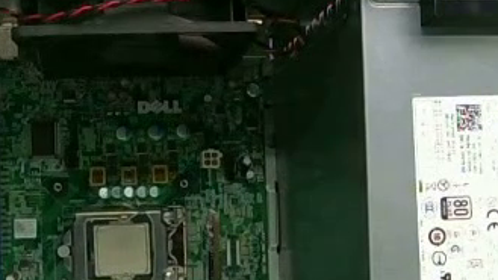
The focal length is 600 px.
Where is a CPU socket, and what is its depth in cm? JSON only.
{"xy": [126, 250], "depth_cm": 35.2}
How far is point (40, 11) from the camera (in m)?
0.22
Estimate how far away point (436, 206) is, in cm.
22.5
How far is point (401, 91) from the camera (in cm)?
22.5
